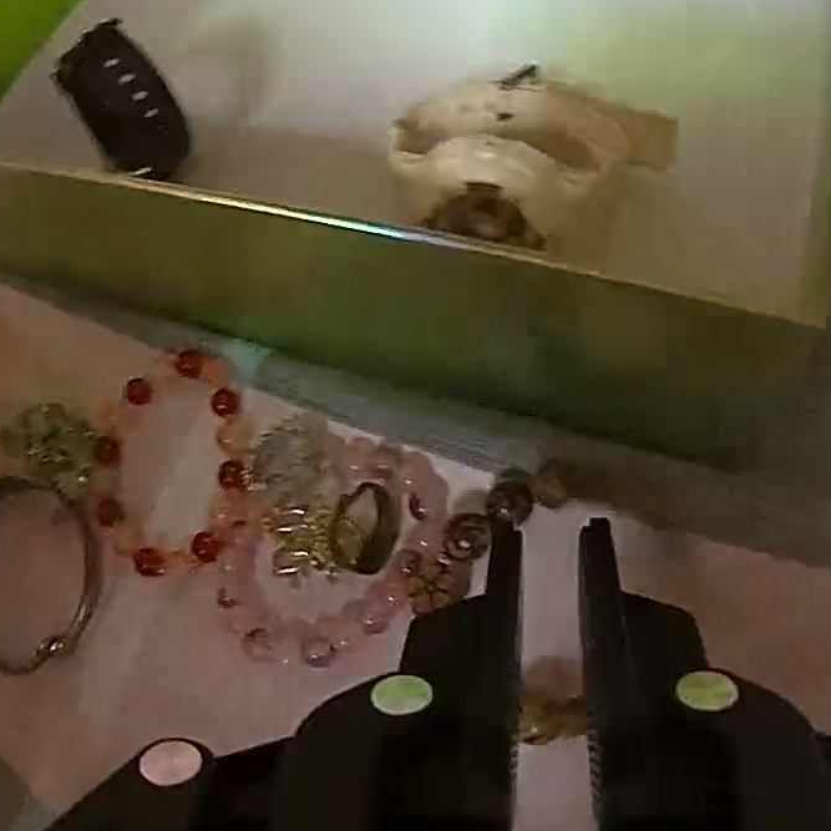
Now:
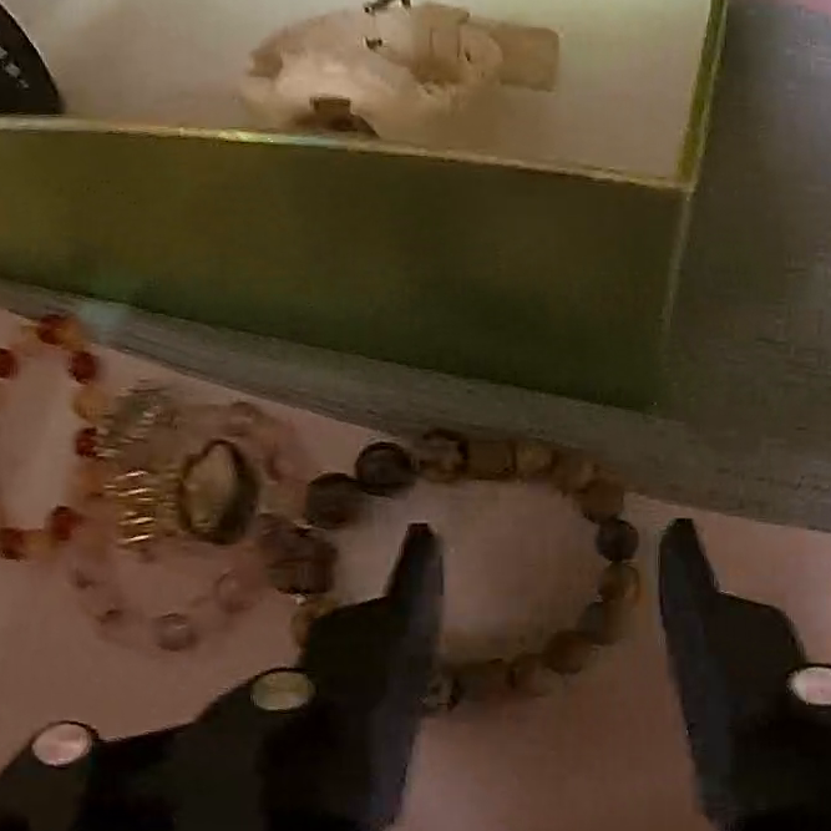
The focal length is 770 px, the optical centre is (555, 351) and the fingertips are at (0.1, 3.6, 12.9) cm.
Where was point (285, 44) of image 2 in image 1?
[423, 112]
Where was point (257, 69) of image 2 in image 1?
[405, 142]
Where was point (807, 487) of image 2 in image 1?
out of view
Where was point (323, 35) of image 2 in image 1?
[458, 104]
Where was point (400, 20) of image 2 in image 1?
[531, 99]
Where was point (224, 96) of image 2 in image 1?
[366, 151]
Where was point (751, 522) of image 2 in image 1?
[823, 572]
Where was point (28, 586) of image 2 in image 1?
[164, 601]
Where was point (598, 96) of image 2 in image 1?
[714, 184]
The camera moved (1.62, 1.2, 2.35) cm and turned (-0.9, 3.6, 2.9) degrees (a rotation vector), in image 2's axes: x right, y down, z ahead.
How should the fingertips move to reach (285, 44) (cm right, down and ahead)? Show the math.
In image 1: (423, 112)
Lens distortion: too large to triangulate
Estimated depth: about 17.4 cm
Right of the camera: about -6.8 cm
Down from the camera: about -7.7 cm
From the fingertips = (right, down, depth) - fingertips = (-6.8, -7.7, 17.4) - (0.1, 3.6, 12.9) = (-6.9, -11.3, 4.5) cm
Between the fingers? no
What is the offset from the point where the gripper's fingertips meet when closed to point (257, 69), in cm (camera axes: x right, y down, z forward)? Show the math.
In image 1: (405, 142)
Lens distortion: too large to triangulate
Estimated depth: about 16.5 cm
Right of the camera: about -7.1 cm
Down from the camera: about -6.7 cm
From the fingertips = (right, down, depth) - fingertips = (-7.1, -6.7, 16.5) - (0.1, 3.6, 12.9) = (-7.2, -10.3, 3.6) cm
Between the fingers? no
